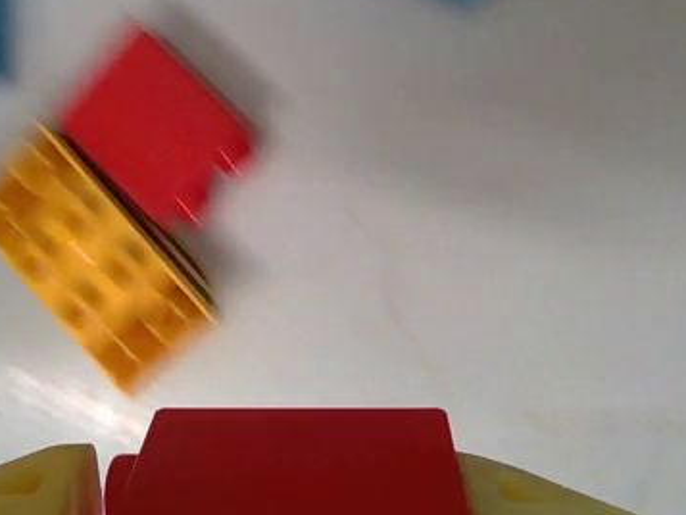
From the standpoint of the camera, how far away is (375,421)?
0.085 m

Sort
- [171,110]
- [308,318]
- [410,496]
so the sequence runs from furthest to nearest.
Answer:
[308,318], [171,110], [410,496]

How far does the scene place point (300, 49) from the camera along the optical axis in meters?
0.182

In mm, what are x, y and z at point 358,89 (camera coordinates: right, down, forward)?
(3, -41, 182)

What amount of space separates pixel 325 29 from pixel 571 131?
0.204ft

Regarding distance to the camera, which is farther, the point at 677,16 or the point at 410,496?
the point at 677,16

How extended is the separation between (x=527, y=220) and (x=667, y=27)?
5.2cm

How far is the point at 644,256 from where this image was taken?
0.599ft

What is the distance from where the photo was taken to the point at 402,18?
179 mm

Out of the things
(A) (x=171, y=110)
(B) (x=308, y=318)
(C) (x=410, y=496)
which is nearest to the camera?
(C) (x=410, y=496)

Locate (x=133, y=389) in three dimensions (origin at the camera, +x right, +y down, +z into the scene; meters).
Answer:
(-0.051, 0.032, 0.180)

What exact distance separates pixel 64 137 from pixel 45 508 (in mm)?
125

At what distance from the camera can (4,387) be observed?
0.206m

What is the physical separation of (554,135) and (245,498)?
0.132 metres

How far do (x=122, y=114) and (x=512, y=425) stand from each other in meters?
0.121

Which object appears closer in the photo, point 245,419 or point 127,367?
point 245,419

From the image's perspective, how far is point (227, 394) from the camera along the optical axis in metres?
0.199

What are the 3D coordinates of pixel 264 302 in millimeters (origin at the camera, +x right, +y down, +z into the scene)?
(-20, 11, 194)

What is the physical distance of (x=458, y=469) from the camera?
0.079 metres

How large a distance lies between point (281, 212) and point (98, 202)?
0.147 feet

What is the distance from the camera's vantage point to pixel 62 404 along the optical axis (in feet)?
0.671

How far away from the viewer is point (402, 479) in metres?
0.077

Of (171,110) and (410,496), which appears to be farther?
(171,110)
